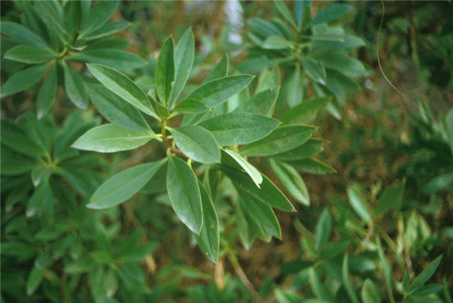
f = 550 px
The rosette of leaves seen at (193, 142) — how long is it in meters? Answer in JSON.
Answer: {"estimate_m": 0.182}
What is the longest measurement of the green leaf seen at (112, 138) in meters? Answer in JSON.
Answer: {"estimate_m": 0.059}
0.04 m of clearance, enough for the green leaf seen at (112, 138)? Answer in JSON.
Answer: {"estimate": true}
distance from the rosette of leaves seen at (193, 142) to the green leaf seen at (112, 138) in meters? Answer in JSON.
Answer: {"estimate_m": 0.058}
